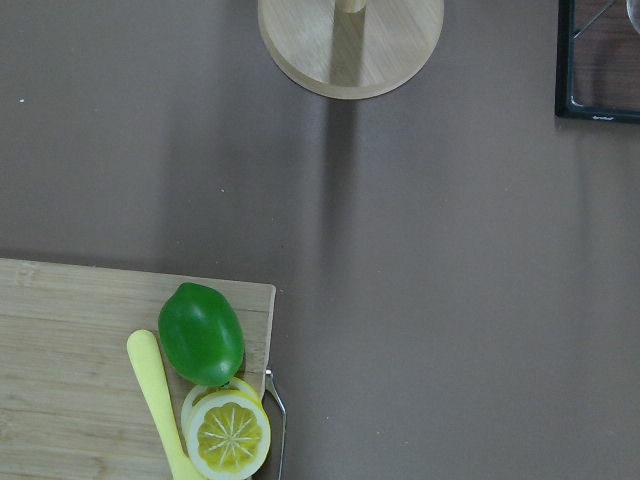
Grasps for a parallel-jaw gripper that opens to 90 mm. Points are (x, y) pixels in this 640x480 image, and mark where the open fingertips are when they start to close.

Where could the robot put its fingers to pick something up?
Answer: [[158, 351], [253, 312]]

